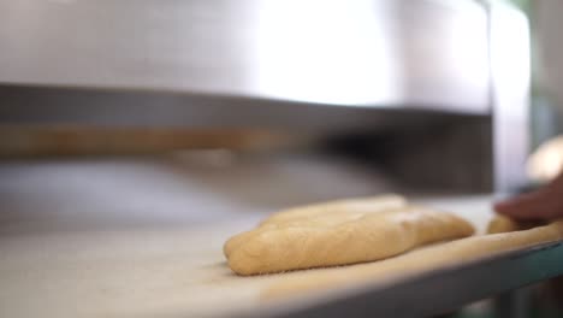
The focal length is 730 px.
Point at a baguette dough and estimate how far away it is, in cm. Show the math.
Pixel: (339, 234)
Endpoints: (224, 251), (467, 222)
Apparent size = √((467 − 224)² + (251 − 222)²) = 245 px
Physical size ≈ 25.0 cm
Distance from the camera = focal length × physical size ÷ apparent size = 730 × 25.0 ÷ 245 = 74.5 cm
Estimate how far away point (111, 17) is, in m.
0.892
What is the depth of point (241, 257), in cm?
71.1
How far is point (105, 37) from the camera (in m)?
0.888
